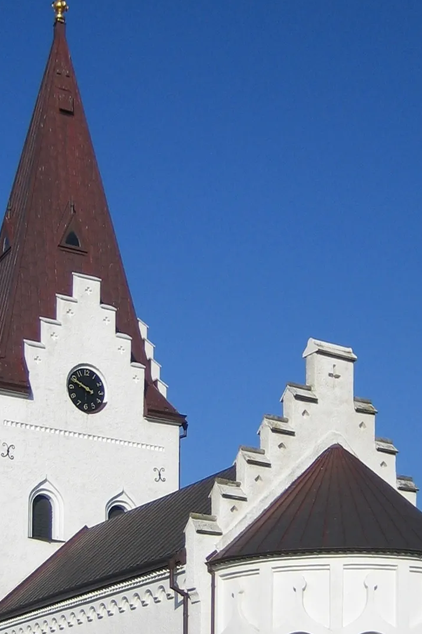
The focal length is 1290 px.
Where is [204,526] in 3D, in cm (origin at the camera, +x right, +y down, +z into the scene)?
(-13, 431, 2640)

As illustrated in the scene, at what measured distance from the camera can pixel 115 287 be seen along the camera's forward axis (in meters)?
40.7

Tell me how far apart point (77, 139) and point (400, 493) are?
18.6 metres

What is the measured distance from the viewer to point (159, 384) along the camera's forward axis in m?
40.6

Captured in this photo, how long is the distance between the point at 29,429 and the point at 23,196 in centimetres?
798

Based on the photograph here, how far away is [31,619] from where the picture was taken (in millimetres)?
33152

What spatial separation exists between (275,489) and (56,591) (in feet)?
25.7

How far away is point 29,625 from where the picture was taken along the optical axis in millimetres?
33329

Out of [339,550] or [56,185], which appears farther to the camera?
[56,185]

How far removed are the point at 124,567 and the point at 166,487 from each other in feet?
32.1

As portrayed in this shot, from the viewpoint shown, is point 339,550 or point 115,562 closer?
point 339,550

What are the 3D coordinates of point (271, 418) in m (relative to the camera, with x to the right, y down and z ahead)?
(1.32, 2.21, 27.97)

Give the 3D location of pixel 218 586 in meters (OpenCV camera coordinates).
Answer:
(0.16, 5.50, 26.15)

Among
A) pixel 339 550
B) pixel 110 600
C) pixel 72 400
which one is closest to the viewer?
pixel 339 550

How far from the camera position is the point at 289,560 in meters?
25.0

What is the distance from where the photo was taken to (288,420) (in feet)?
92.7

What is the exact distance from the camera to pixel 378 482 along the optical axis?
2756 centimetres

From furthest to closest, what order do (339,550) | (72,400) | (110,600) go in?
(72,400), (110,600), (339,550)

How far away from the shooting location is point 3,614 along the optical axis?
34.3m

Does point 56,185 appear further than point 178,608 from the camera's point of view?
Yes

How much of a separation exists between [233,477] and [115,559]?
399cm

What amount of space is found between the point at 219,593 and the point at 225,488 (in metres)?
2.21

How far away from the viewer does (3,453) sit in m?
36.7
